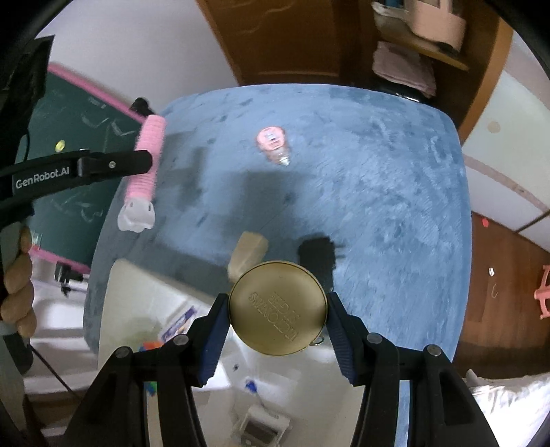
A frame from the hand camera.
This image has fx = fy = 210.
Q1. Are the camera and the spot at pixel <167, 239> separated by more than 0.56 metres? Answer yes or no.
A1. no

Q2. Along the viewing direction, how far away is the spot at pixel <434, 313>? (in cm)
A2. 18.4 centimetres

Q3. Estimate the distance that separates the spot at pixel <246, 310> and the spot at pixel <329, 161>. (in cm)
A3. 23.0 centimetres

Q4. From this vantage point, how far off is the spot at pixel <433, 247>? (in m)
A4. 0.203 metres

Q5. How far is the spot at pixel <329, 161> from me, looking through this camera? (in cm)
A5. 26.3 centimetres

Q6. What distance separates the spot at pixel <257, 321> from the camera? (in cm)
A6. 10.2 centimetres

